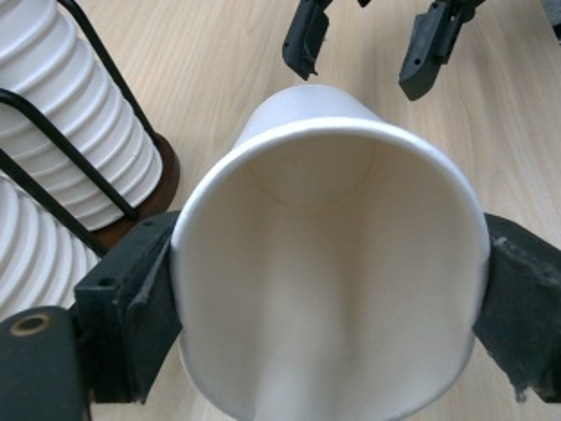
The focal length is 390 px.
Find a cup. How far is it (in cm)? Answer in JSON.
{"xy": [329, 263], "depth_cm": 14.2}
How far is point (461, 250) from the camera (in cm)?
8.4
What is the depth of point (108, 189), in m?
0.23
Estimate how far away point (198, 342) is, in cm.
8.7
